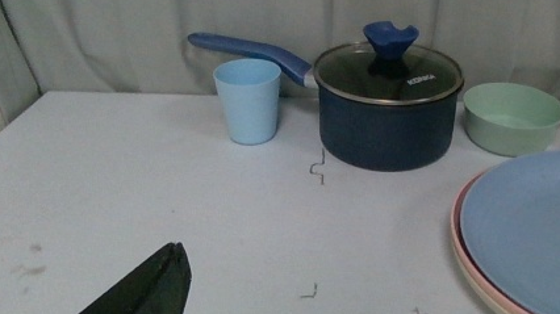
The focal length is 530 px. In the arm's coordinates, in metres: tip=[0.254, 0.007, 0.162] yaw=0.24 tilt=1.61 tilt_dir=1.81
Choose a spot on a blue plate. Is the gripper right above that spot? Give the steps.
Blue plate: pixel (550, 218)
Going straight down, the gripper lands: below the image
Error right in the image ≈ 0.196 m
Error up in the image ≈ 0.326 m
Image right, in the arm's axes = (cos(yaw), sin(yaw)) = (cos(0.24), sin(0.24)) = (0.971, 0.238)
Image up, in the arm's axes = (-sin(yaw), cos(yaw)) = (-0.238, 0.971)
Move = error right · image right + error up · image up = 0.196 · (0.971, 0.238) + 0.326 · (-0.238, 0.971) = (0.113, 0.363) m
New position = tip + move = (0.254, 0.007) + (0.113, 0.363) = (0.367, 0.370) m
Length of the move = √(0.113² + 0.363²) = 0.380 m
Lined up (within 0.02 m)? 0.380 ≥ 0.02, so no
